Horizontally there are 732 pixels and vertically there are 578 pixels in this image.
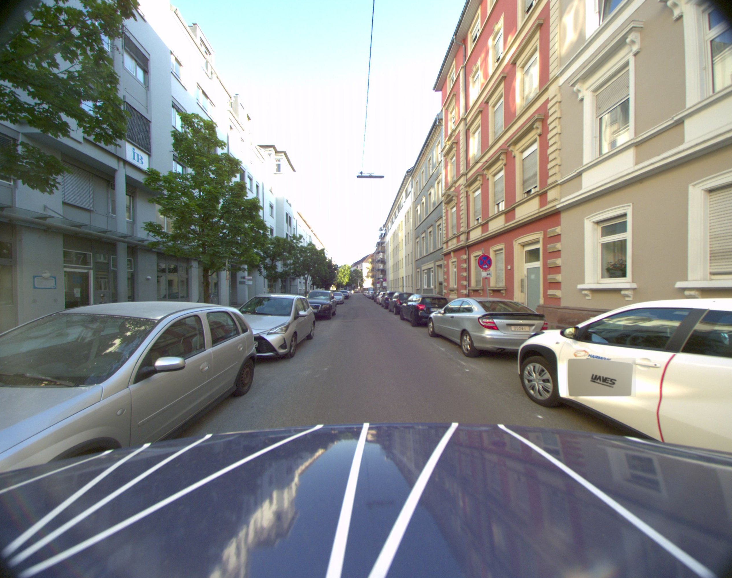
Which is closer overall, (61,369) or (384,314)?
(61,369)

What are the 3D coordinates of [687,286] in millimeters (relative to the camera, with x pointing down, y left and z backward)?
(-45, -6659, -5388)

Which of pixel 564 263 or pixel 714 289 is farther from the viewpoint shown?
pixel 564 263

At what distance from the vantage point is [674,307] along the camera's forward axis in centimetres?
562

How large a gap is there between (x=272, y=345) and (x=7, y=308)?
849 cm

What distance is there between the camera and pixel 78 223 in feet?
31.3

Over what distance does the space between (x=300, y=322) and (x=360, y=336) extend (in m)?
3.28

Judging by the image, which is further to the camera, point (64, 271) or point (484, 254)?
point (484, 254)

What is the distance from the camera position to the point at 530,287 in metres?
10.6

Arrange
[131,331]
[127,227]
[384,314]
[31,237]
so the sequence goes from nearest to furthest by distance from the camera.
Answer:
[131,331], [31,237], [127,227], [384,314]

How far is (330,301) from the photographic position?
1555 centimetres

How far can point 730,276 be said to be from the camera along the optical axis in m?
4.86

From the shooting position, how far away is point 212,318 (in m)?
3.70

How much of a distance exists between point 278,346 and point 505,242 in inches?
432

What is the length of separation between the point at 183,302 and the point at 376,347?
43.1 feet

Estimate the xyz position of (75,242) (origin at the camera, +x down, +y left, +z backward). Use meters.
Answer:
(-1.66, 10.33, -9.39)

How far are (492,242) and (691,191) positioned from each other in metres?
7.84

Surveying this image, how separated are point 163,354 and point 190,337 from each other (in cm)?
32

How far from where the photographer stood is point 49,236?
334 inches

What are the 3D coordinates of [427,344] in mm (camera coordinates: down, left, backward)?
(1760, -1973, -8251)

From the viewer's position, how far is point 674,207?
5.59 meters

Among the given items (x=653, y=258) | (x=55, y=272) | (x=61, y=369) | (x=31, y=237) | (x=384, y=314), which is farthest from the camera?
(x=384, y=314)

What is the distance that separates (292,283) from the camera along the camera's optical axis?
135ft
